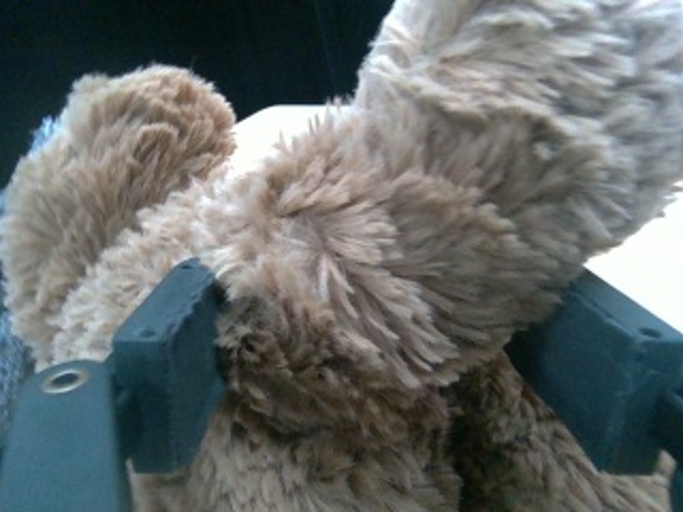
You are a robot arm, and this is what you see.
Give me the range from the camera to point column 321, row 346.
Answer: 80 mm.
Check: the brown plush toy located at column 363, row 246 nearer than 40 mm to camera?
Answer: No.
50 mm: is point column 602, row 235 farther than that from the camera?
Answer: Yes.
Tell me the distance from the viewpoint to point column 600, row 171.
Answer: 75 mm.
Estimate how far from the lens point column 581, row 248 is.
Answer: 80 mm.
Distance of the brown plush toy located at column 363, row 246 relative to point column 600, row 171?
Answer: 40 mm.
